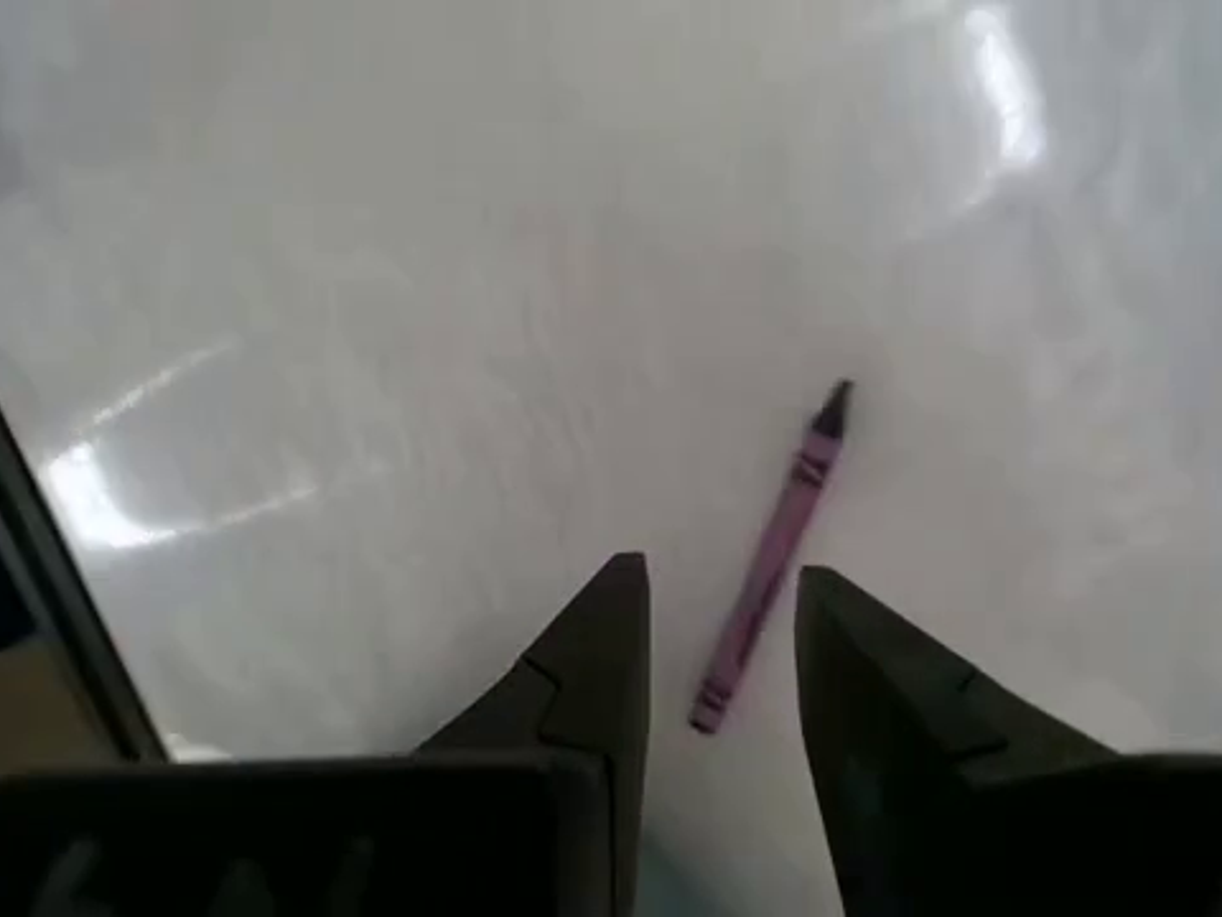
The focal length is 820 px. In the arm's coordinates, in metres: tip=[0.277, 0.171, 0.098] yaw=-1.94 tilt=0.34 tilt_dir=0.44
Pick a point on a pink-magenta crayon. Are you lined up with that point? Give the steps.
Pink-magenta crayon: at (823, 441)
Going straight down, the gripper lands at: (785, 496)
Offset right in the picture ≈ 0.008 m
Offset up in the picture ≈ 0.013 m
Picture right, in the arm's axes = (cos(yaw), sin(yaw)) = (cos(-1.94), sin(-1.94)) = (-0.361, -0.933)
Picture up, in the arm's axes = (-sin(yaw), cos(yaw)) = (0.933, -0.361)
Move = offset right · picture right + offset up · picture up = 0.008 · (-0.361, -0.933) + 0.013 · (0.933, -0.361) = (0.009, -0.012) m
New position = tip + move = (0.277, 0.171) + (0.009, -0.012) = (0.286, 0.159) m
Length of the move = √(0.009² + (-0.012)²) = 0.015 m
Lined up (within 0.02 m)? 0.015 < 0.02, so yes
